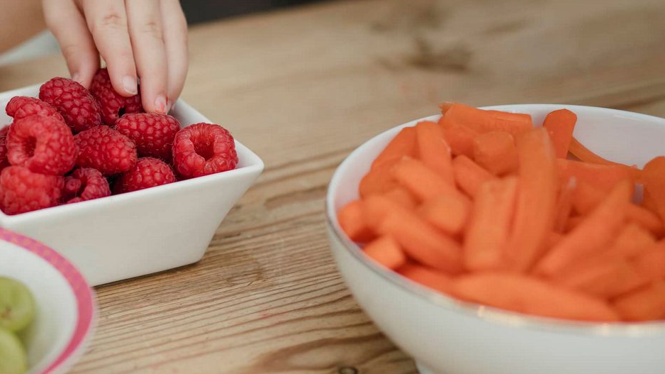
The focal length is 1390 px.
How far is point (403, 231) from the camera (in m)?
0.417
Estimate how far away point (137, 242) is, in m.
0.483
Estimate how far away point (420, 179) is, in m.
0.432
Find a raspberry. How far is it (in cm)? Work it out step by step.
Location: (42, 145)
Opposite edges: (7, 134), (75, 156)
Size in pixels = sqrt((75 - 7)^2 + (156 - 134)^2) = 71 px
Actual size: about 2.4 cm
Distance from the camera = focal length * actual size / size in pixels = 1390 * 2.4 / 71 = 47.0 cm
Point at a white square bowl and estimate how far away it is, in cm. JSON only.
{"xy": [107, 218], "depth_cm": 46.8}
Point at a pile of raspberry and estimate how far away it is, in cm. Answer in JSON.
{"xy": [71, 145], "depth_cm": 47.4}
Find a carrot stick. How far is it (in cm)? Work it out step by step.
Location: (532, 296)
Opposite edges: (454, 282), (617, 316)
Size in pixels = sqrt((617 - 454)^2 + (316 - 282)^2) = 167 px
Actual size: about 4.8 cm
Distance from the camera = focal length * actual size / size in pixels = 1390 * 4.8 / 167 = 40.0 cm
